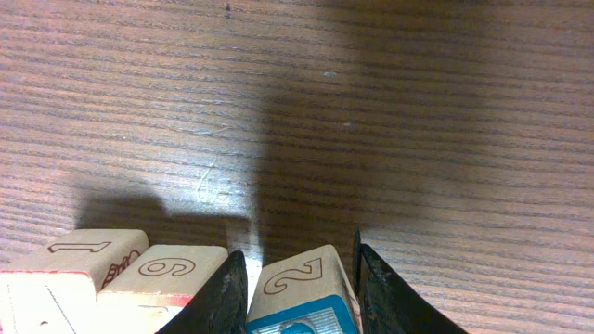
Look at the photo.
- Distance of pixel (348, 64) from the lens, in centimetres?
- 9.8 centimetres.
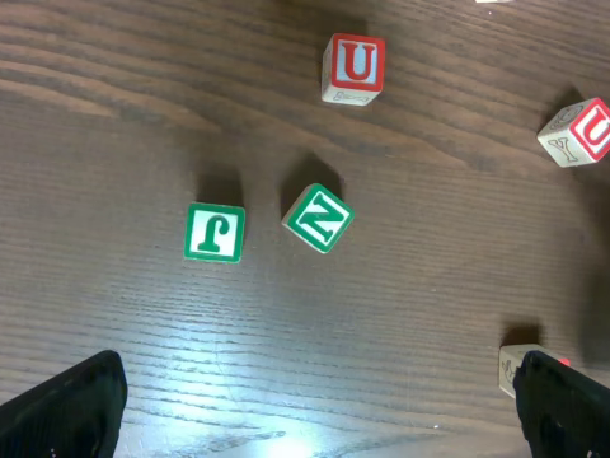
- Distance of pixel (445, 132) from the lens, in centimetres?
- 26.9 centimetres.
